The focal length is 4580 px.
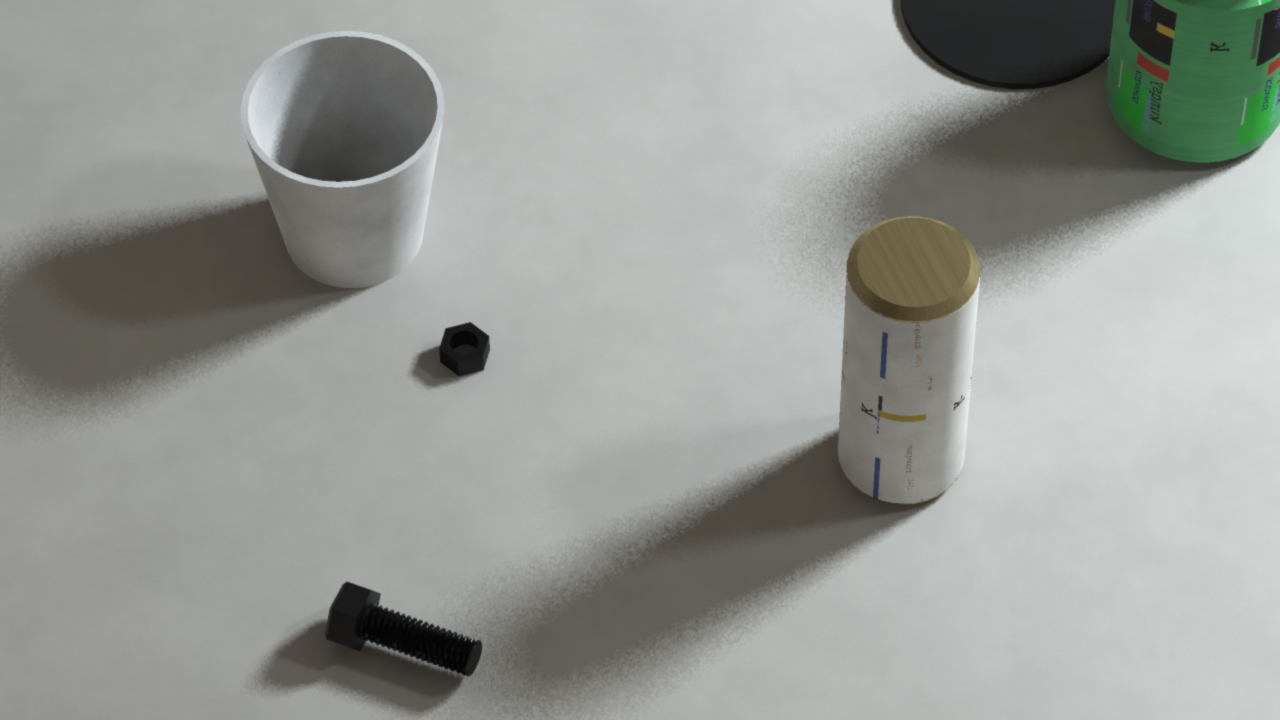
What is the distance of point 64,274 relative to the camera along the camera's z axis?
198.5cm

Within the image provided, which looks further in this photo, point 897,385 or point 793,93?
point 793,93

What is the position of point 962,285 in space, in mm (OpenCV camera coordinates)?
(127, -29, 1809)

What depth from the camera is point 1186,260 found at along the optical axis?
1.985 m

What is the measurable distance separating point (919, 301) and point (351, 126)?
1.015 feet

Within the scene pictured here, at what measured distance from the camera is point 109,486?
1918 mm

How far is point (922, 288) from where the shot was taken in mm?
1808

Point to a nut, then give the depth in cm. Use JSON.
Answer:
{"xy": [464, 338], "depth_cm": 195.7}

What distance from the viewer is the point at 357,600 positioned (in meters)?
1.852

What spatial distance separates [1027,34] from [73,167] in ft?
1.412

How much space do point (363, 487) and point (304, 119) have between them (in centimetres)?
17.1

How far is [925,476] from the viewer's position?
6.202 feet

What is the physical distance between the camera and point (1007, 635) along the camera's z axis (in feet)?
6.135

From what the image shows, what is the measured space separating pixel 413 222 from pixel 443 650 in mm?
208

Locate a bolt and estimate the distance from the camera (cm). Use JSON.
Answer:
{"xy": [397, 631], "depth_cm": 185.2}

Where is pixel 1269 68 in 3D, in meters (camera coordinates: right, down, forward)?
(0.271, -0.126, 1.973)

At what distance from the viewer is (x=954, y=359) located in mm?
1834

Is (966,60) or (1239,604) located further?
(966,60)
